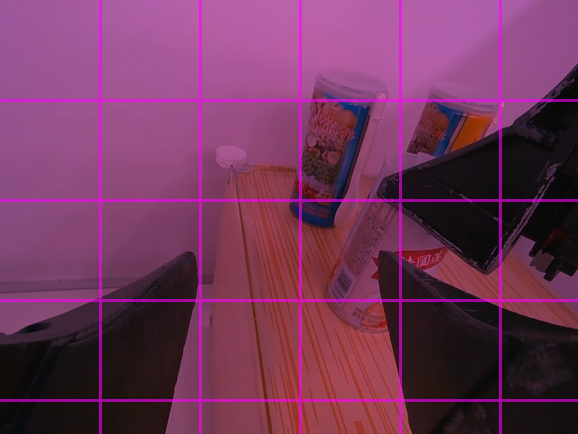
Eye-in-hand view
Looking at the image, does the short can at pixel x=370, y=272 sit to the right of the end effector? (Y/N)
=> Y
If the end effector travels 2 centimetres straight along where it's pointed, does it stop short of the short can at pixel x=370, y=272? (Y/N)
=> Y
